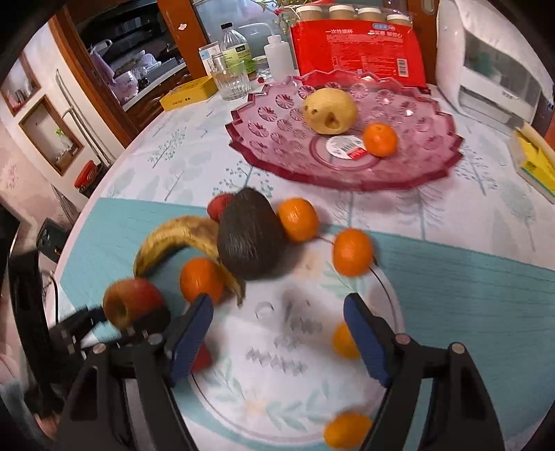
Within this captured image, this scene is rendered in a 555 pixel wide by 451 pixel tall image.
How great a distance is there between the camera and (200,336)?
3.40 inches

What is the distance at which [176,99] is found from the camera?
472 millimetres

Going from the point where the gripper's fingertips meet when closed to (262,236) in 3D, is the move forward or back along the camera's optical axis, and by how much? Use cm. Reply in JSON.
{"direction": "forward", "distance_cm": 3.0}

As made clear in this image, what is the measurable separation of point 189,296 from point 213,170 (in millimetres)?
191

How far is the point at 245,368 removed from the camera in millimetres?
156

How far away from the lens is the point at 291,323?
0.17 metres

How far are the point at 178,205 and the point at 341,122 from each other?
0.798 feet

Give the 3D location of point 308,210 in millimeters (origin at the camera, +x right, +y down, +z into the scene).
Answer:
(26, -24, 177)

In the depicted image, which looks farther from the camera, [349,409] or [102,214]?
[102,214]

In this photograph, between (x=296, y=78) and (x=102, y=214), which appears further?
(x=102, y=214)

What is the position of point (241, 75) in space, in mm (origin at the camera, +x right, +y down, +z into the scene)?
(-84, -369, 371)

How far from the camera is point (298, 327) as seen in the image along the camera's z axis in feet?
0.54

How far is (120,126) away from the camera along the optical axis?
85.3 cm

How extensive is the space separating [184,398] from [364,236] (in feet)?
0.73

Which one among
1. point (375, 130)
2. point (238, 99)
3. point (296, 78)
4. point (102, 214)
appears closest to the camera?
point (375, 130)

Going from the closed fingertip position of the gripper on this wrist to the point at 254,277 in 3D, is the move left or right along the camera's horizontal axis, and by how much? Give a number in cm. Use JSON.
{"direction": "left", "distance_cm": 2.1}

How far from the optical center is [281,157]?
8.74 inches

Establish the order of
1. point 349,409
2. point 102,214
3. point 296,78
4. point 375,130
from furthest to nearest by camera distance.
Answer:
point 102,214 > point 296,78 > point 375,130 > point 349,409

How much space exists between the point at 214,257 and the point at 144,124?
56.94 inches

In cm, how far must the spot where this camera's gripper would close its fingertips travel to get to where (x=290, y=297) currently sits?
5.3

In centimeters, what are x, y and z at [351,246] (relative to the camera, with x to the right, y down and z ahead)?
(5.4, 0.6, 15.2)

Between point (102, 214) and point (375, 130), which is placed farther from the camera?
point (102, 214)

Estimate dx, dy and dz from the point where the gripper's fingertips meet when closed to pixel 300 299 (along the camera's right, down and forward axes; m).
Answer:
(0.018, 0.016, 0.048)

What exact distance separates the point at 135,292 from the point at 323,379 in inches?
7.03

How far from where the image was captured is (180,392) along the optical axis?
0.494 feet

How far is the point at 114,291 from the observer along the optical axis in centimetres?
15.1

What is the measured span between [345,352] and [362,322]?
0.197 feet
